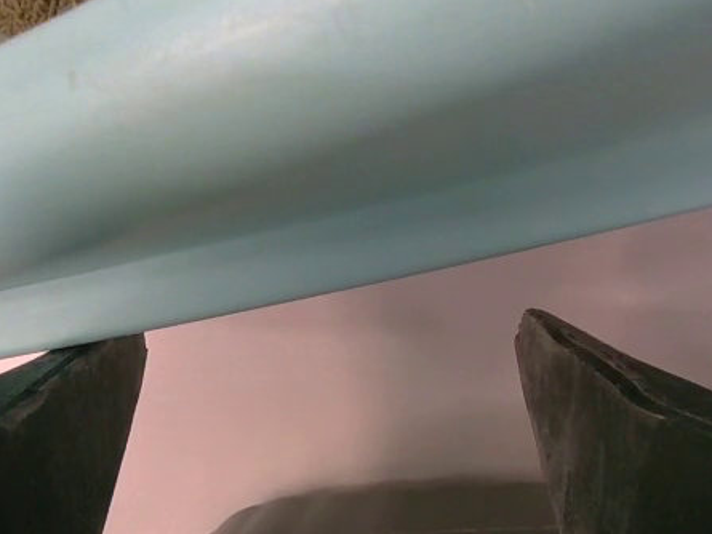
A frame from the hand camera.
[request] What's the distance from my viewpoint to point <290, 498>? Tell me briefly.
[reply] About 8.3 inches from the camera.
[request] What depth would a depth sensor at the camera report for point <178, 80>? Answer in a sentence.
[reply] It's roughly 2.5 inches from the lens.
[request] I need the depth offset of point <594, 422> relative to point <282, 120>, please. Answer in a sentence.
[reply] That's about 1.7 inches.
[request] how about point <565, 264>, is it farther than 20 inches from the camera
Reply YES or NO.
[reply] NO
[request] Find the distance between point <282, 120> and point <178, 80>. Tell me briefly.
[reply] Just about 0.4 inches.
[request] What distance is point <708, 216> from the camera at? Tell me briefly.
[reply] About 7.3 inches.
[request] Depth to point <517, 307>, please. Tell me briefly.
[reply] Roughly 7.7 inches from the viewpoint.
